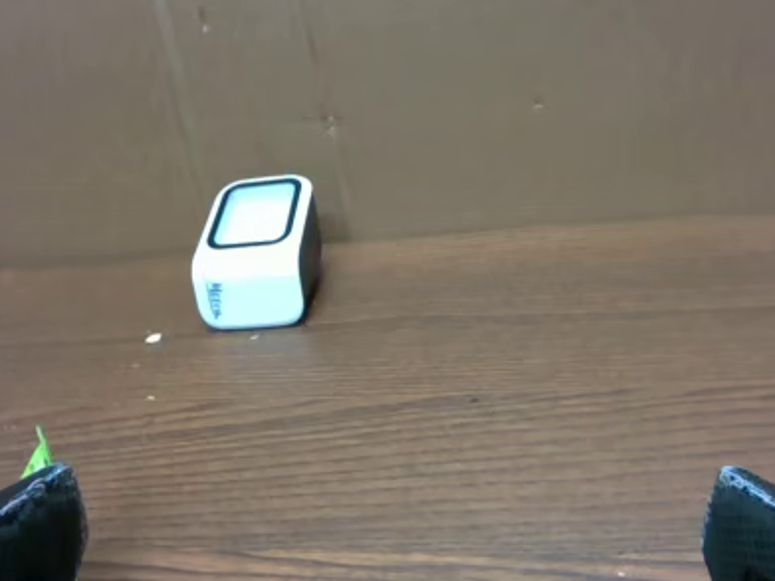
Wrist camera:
[request] Which side would I find the white barcode scanner near x=258, y=256 on relative to my fingers, left or right?
[reply] left
[request] Let me know the depth of the white barcode scanner near x=258, y=256.
[reply] roughly 19.7 in
